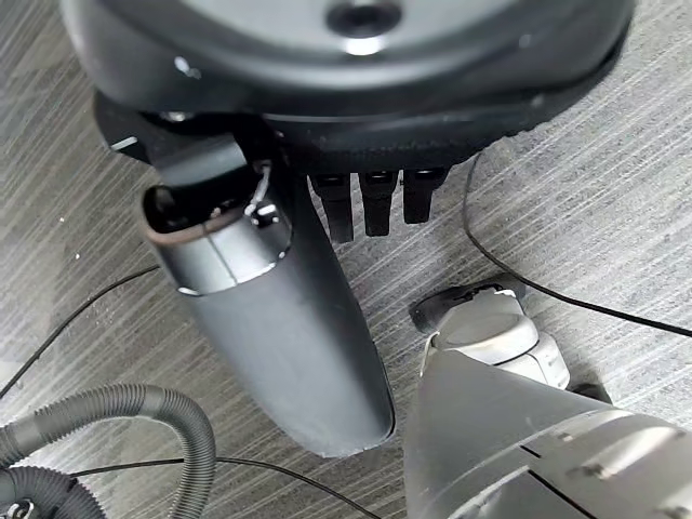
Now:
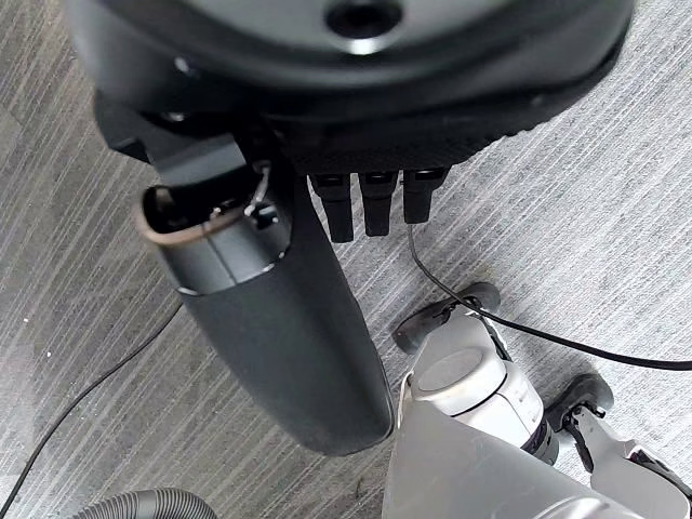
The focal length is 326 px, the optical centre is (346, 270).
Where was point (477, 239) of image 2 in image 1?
[515, 230]
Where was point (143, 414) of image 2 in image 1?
[155, 331]
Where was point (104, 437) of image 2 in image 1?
[114, 345]
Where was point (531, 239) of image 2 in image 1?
[570, 240]
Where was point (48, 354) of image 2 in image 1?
[76, 256]
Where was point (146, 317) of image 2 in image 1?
hidden
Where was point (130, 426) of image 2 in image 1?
[140, 339]
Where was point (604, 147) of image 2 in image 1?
[667, 164]
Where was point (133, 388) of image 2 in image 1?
[150, 305]
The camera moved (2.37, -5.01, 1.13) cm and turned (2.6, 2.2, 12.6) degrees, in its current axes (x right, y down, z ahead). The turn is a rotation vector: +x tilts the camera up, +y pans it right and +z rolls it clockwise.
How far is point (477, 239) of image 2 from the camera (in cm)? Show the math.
In image 1: (515, 230)
Lens distortion: small
Corrected for the turn = (515, 230) rotated by (-2.6, -2.2, -12.6) degrees = (488, 212)
Shift in y = 212 - 239 = -27 px
Pixels from centre = 212 - 270 = -58 px
Depth = (focal length · move down - pixels from centre · move ahead) / shift = (326 · (-5.01) - (-58) · 1.13) / (-27) = (-1633.26 - (-65.54)) / (-27) = -1567.72 / (-27) = 58.1 cm
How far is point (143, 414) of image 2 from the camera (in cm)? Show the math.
In image 1: (155, 331)
Lens distortion: small
Corrected for the turn = (155, 331) rotated by (-2.6, -2.2, -12.6) degrees = (156, 391)
Shift in y = 391 - 414 = -23 px
Pixels from centre = 391 - 270 = 121 px
Depth = (focal length · move down - pixels from centre · move ahead) / shift = (326 · (-5.01) - 121 · 1.13) / (-23) = (-1633.26 - 136.73) / (-23) = -1769.99 / (-23) = 77.0 cm
